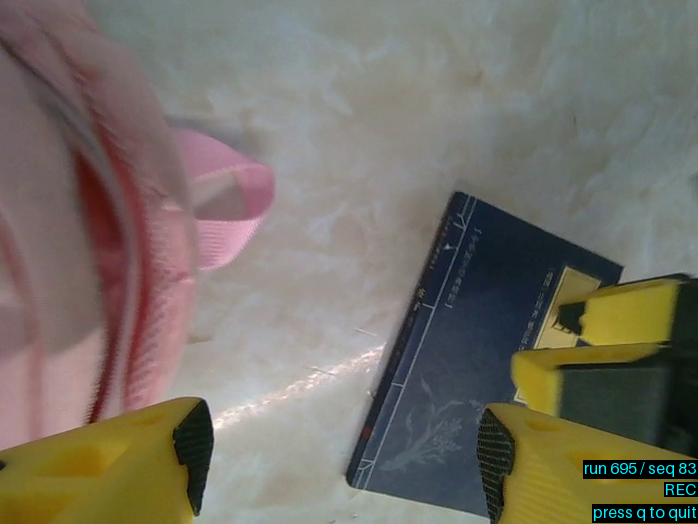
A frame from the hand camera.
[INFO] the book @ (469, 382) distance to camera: 26.5 centimetres
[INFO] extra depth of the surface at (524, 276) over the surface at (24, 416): 14.0 centimetres
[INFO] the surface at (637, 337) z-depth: 23.9 centimetres
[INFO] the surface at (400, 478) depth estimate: 26.3 centimetres
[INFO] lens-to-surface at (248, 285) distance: 21.9 centimetres
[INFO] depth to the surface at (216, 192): 20.3 centimetres
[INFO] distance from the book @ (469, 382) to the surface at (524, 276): 7.3 centimetres
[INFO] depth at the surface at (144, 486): 6.5 centimetres
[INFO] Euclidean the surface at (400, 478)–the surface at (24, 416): 20.9 centimetres
